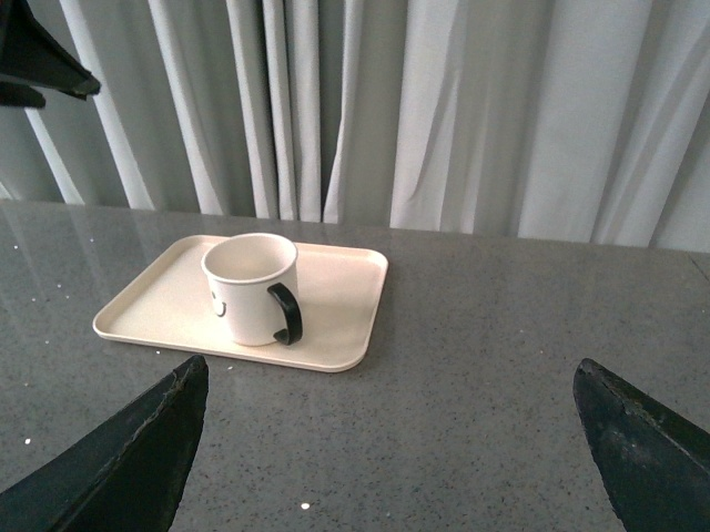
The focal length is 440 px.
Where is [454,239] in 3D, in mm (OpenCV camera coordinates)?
(146, -46, 654)

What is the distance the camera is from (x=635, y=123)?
1.726 feet

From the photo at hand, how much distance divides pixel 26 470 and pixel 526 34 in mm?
654

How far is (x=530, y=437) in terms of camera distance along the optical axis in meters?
0.361

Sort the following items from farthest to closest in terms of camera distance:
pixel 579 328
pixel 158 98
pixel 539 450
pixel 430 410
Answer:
1. pixel 158 98
2. pixel 579 328
3. pixel 430 410
4. pixel 539 450

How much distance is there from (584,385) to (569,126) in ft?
1.752

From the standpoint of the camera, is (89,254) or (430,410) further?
(89,254)

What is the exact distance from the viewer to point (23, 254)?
2.054 ft

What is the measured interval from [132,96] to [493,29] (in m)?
0.520

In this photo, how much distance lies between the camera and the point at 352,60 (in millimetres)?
551

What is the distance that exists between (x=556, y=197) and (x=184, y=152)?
22.23 inches

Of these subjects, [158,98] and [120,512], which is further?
[158,98]

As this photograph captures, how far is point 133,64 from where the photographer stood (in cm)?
64.4

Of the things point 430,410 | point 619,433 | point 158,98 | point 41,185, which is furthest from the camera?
point 41,185

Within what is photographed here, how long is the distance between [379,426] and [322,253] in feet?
0.971

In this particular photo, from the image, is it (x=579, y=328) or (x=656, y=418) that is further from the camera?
(x=579, y=328)

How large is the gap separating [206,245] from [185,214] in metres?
0.131

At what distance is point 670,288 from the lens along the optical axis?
1.774ft

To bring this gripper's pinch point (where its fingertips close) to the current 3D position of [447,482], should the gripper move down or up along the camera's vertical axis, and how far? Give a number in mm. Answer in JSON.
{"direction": "down", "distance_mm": 136}

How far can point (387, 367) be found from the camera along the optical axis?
0.430 meters

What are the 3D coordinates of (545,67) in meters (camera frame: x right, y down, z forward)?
(0.227, -0.244, 0.523)

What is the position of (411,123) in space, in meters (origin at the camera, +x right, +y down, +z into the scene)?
(0.073, -0.194, 0.579)

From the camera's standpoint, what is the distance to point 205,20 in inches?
23.28

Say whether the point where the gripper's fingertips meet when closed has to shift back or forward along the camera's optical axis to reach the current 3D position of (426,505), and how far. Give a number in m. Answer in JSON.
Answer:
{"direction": "forward", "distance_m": 0.213}

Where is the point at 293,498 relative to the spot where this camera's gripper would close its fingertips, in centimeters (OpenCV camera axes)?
(-5.3, 14.3, 21.9)

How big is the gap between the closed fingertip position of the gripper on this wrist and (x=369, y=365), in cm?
34.0

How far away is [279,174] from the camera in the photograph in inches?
26.21
